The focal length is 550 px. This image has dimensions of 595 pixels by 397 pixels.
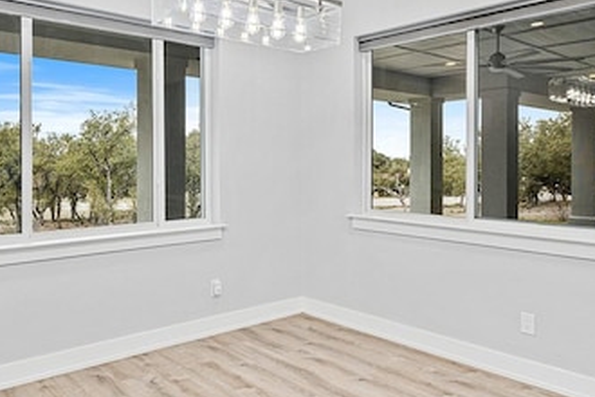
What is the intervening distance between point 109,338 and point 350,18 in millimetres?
2940

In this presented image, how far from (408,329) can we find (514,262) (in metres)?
0.92

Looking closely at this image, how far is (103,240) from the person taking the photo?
3.48m

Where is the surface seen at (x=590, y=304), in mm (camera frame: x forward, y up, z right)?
(3276, -558, 1562)

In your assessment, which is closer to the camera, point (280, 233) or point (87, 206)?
point (87, 206)

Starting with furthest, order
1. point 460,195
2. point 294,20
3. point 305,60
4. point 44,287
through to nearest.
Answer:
point 305,60, point 460,195, point 44,287, point 294,20

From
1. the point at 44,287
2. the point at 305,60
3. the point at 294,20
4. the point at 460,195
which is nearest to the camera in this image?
the point at 294,20

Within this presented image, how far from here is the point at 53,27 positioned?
3282 millimetres

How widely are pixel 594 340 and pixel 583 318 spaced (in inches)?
4.6

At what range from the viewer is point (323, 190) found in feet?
15.1

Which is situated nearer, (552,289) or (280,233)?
(552,289)

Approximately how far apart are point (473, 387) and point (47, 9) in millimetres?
3378

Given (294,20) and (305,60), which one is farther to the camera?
(305,60)

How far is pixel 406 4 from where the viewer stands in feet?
13.1

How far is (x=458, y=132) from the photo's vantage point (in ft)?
12.9

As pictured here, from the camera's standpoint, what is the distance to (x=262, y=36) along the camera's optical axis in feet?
8.75

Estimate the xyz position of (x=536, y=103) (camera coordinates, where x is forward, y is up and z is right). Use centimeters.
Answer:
(357, 59, 144)

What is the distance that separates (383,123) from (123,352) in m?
2.55

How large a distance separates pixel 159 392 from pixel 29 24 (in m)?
2.30

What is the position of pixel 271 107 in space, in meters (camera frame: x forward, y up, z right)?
(4.50, 0.75, -0.23)

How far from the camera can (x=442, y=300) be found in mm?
3929

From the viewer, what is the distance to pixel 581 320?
10.9 feet

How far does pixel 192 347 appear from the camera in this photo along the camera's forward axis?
3873 mm
